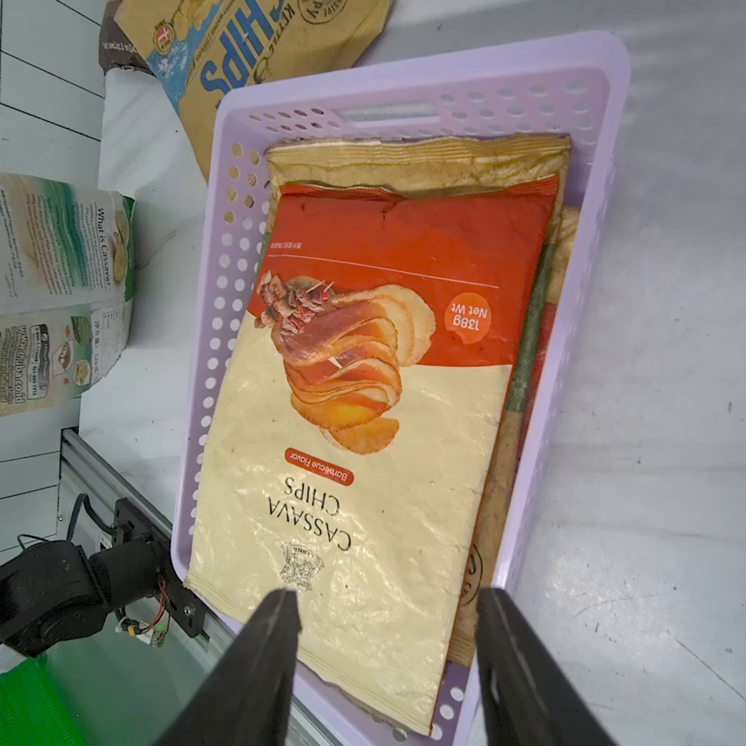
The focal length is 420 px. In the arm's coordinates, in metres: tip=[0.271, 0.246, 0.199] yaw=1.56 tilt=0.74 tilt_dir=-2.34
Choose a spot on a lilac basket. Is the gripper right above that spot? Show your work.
Lilac basket: pixel (548, 84)
Going straight down, the gripper lands at: (518, 503)
Offset right in the picture ~ 0.013 m
Offset up in the picture ~ 0.167 m
Picture right, in the arm's axes = (cos(yaw), sin(yaw)) = (cos(1.56), sin(1.56)) = (0.011, 1.000)
Picture up, in the arm's axes = (-sin(yaw), cos(yaw)) = (-1.000, 0.011)
Move = offset right * picture right + offset up * picture up = 0.013 * (0.011, 1.000) + 0.167 * (-1.000, 0.011) = (-0.167, 0.015) m
New position = tip + move = (0.271, 0.246) + (-0.167, 0.015) = (0.104, 0.261) m
Distance to move = sqrt((-0.167)**2 + 0.015**2) = 0.168 m
Lined up (within 0.02 m)? 0.168 >= 0.02, so no
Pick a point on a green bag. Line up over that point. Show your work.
Green bag: pixel (22, 252)
Going straight down, the gripper lands at: (518, 503)
Offset right in the picture ~ -0.408 m
Offset up in the picture ~ 0.151 m
Picture right, in the arm's axes = (cos(yaw), sin(yaw)) = (cos(1.56), sin(1.56)) = (0.011, 1.000)
Picture up, in the arm's axes = (-sin(yaw), cos(yaw)) = (-1.000, 0.011)
Move = offset right * picture right + offset up * picture up = -0.408 * (0.011, 1.000) + 0.151 * (-1.000, 0.011) = (-0.155, -0.406) m
New position = tip + move = (0.271, 0.246) + (-0.155, -0.406) = (0.116, -0.160) m
Distance to move = sqrt((-0.155)**2 + (-0.406)**2) = 0.435 m
Lined up before moving (within 0.02 m)? 0.435 >= 0.02, so no
